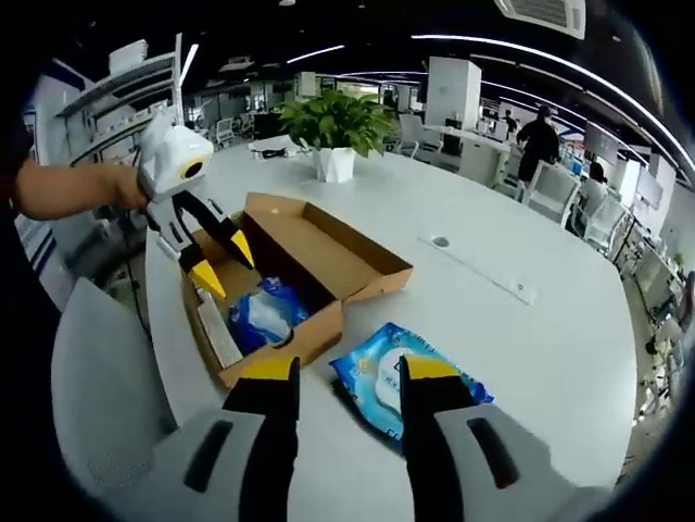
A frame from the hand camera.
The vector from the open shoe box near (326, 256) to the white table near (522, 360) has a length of 14.4 inches.
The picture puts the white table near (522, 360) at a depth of 10.1 inches.
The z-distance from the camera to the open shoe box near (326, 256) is 14.1 inches.
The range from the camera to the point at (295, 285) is 12.7 inches.
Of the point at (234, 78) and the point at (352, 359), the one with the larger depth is the point at (234, 78).
